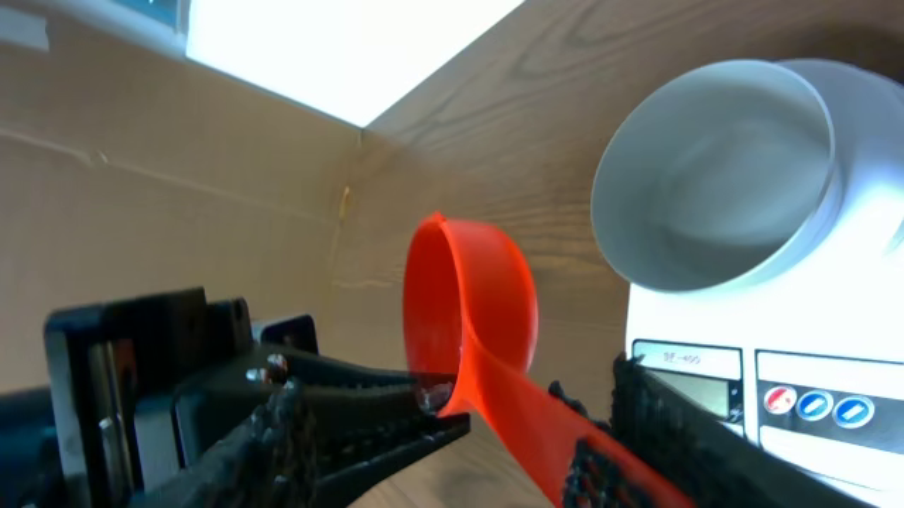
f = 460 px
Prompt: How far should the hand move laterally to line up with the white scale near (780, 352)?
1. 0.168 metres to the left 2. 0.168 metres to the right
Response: 2

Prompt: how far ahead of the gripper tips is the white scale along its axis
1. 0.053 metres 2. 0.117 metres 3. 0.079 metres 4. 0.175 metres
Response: 2

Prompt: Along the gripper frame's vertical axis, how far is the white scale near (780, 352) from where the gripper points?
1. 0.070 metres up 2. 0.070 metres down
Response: 2

